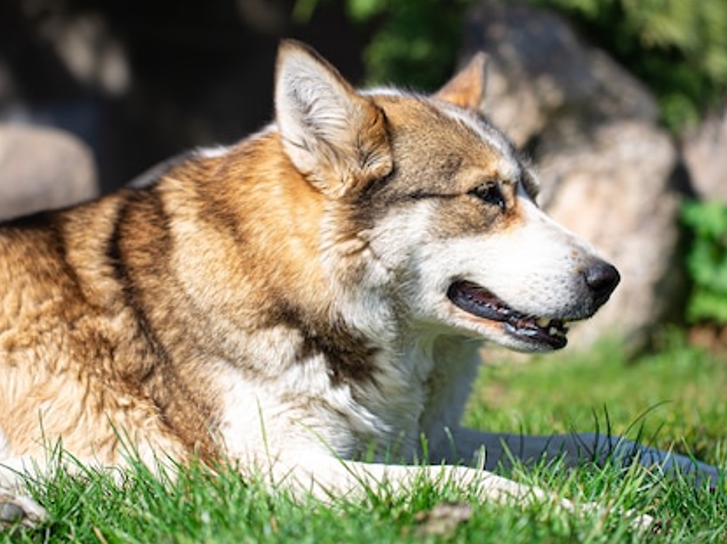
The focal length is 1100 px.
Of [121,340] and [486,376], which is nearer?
[121,340]

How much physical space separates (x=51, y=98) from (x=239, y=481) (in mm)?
7133

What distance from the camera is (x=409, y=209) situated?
11.4 ft

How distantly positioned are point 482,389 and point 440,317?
2.67 meters

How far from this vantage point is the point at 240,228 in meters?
3.59

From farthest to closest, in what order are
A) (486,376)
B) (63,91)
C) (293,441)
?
(63,91), (486,376), (293,441)

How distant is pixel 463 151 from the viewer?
3626 mm

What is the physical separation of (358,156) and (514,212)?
559 millimetres

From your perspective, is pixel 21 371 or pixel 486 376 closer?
pixel 21 371

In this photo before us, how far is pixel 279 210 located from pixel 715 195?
482 centimetres

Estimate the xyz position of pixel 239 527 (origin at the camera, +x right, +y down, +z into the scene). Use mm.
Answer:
(-298, 612, 2625)

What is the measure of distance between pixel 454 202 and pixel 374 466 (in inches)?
35.7

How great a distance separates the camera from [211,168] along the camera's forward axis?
12.7ft

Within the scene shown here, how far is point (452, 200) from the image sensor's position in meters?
3.54

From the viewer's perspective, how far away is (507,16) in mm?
7438

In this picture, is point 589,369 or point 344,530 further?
point 589,369

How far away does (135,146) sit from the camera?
941 cm

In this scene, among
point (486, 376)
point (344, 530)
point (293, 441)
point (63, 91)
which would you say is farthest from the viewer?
point (63, 91)

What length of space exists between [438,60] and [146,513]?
5.70 meters

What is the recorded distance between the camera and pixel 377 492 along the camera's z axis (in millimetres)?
2973

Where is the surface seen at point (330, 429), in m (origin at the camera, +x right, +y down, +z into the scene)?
(-0.10, 0.50, 3.45)

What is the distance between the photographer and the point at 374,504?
2.80 metres

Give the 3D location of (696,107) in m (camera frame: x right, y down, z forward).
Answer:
(2.29, -1.13, 7.52)
